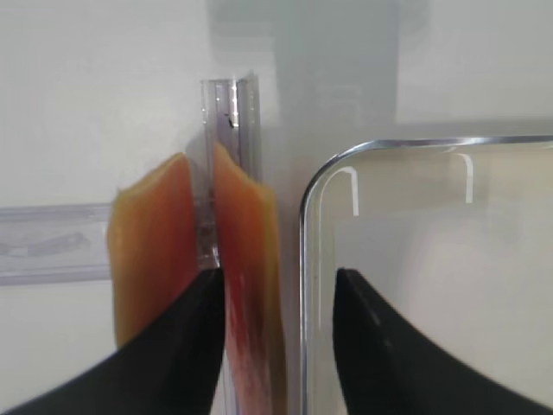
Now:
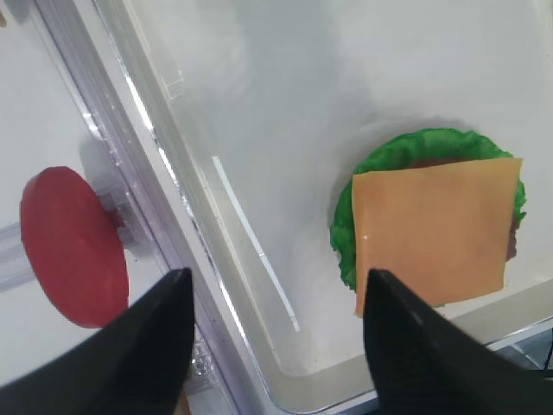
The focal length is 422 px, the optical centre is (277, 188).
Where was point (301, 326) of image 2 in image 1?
out of view
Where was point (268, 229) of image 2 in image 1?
out of view
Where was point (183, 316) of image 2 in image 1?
on the gripper
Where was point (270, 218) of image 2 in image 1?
out of view
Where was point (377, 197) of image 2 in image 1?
out of view
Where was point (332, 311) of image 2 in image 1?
out of view
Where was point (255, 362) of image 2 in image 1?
out of view
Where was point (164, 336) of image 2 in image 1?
on the gripper
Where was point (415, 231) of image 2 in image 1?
out of view
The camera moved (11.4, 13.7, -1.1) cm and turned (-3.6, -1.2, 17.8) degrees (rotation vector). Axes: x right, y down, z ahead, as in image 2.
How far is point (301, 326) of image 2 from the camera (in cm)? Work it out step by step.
In image 1: out of view, so can't triangulate
Depth: about 29.1 cm
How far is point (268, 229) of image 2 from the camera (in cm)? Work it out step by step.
In image 1: out of view, so can't triangulate
Depth: about 26.6 cm
